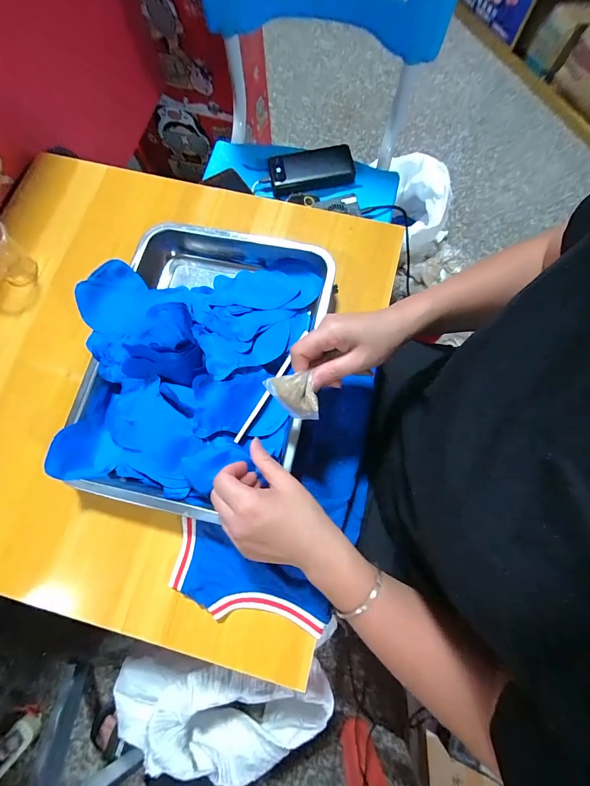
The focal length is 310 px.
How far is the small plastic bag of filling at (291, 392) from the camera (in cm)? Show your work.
Edges: (266, 391), (314, 391)
True size: about 4.5 cm
Size in pixels = 314 - 266 = 48 px
Distance from the camera = focal length * true size / size in pixels = 310 * 4.5 / 48 = 29.1 cm
